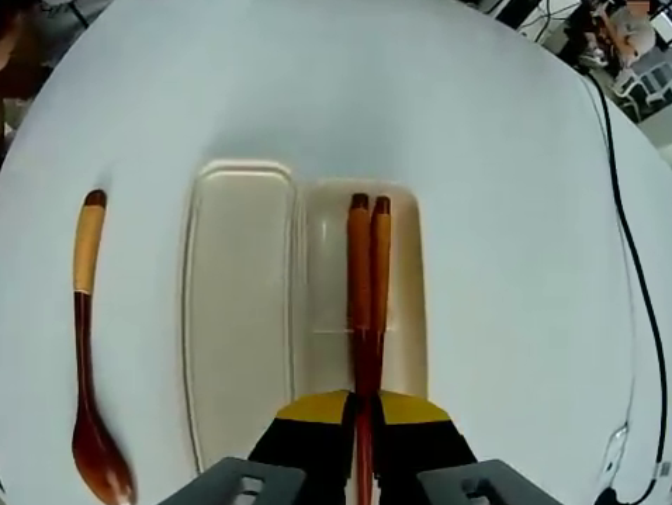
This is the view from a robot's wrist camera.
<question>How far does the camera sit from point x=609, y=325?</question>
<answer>16.4 centimeters</answer>
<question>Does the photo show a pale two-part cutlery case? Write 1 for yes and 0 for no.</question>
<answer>1</answer>
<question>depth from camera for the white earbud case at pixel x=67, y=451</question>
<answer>no white earbud case in this image</answer>
